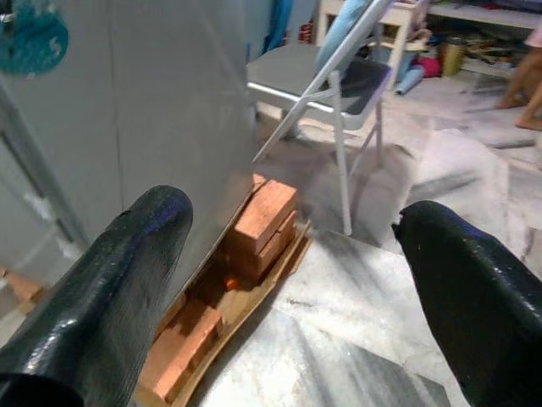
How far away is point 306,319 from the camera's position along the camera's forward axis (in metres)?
0.875

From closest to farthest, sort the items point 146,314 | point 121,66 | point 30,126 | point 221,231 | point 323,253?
point 146,314, point 30,126, point 121,66, point 221,231, point 323,253

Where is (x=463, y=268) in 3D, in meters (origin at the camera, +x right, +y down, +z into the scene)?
(0.042, 0.015, 0.075)

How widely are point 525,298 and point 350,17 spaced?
0.881m

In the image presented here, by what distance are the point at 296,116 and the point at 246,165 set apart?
0.193m

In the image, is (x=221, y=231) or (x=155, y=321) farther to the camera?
(x=221, y=231)

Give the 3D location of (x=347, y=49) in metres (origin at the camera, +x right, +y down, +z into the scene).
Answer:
(0.166, -0.324, 0.743)

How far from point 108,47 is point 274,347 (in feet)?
2.327

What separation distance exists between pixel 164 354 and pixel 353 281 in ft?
1.692

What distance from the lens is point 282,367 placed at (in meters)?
0.791

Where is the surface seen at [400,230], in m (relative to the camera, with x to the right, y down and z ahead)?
(0.040, 0.009, 0.106)

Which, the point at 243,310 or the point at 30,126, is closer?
the point at 30,126

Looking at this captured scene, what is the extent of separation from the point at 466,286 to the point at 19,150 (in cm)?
39.7

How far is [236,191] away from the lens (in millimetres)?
816

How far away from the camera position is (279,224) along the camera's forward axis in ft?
2.984

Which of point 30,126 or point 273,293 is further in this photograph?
point 273,293

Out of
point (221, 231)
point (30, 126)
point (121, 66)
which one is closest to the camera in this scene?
point (30, 126)

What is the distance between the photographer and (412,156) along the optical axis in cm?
139.2

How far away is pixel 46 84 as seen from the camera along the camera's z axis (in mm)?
328

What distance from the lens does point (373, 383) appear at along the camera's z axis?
77.1cm

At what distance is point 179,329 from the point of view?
2.562 ft

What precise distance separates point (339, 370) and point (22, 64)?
0.800 metres

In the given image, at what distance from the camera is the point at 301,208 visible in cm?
116.1
